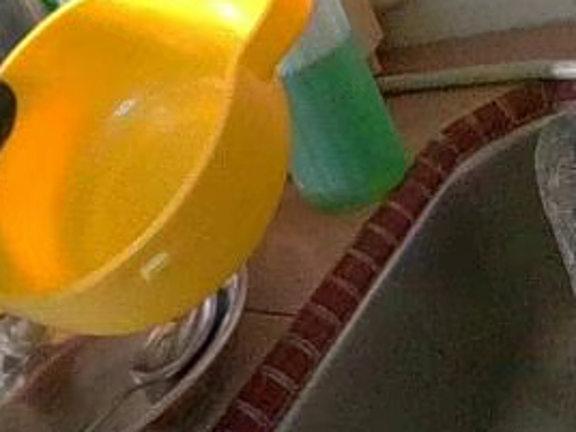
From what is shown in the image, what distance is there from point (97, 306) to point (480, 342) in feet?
0.947

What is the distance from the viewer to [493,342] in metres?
0.469

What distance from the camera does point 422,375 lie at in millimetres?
425

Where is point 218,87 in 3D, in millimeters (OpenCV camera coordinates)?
(-22, -39, 261)

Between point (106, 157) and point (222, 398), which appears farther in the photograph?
point (222, 398)

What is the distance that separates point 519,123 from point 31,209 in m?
0.287

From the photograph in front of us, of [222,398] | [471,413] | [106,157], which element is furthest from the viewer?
[471,413]

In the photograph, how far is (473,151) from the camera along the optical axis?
1.523ft

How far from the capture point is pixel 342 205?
44.5cm

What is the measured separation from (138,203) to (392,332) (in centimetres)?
18.2

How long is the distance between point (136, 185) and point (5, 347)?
193mm

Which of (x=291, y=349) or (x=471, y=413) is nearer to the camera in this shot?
(x=291, y=349)

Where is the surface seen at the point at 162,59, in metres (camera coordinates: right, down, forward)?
(-0.041, -0.050, 0.271)

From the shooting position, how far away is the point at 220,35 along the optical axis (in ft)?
0.836

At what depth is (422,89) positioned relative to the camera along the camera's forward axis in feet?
1.712

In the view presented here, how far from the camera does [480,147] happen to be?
46.5 cm

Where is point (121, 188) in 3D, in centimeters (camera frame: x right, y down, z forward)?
(-5.3, -0.9, 27.3)

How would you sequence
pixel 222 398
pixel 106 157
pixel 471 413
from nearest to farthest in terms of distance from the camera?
pixel 106 157, pixel 222 398, pixel 471 413

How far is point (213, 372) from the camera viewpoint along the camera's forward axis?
0.359 meters

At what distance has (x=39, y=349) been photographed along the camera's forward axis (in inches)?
17.04

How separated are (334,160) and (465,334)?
0.355 ft
